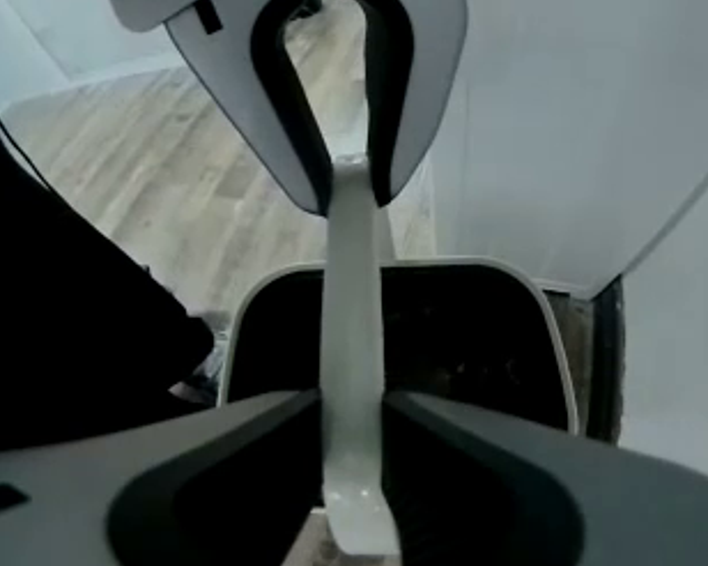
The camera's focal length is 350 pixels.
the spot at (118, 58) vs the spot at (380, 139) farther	The spot at (118, 58)
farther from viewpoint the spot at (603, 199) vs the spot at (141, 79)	The spot at (141, 79)
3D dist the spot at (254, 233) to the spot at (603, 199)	25.5 in
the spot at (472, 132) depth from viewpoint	11.6 in
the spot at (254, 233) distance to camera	29.2 in
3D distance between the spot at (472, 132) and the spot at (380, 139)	8.4 in
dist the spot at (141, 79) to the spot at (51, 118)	26.3 in
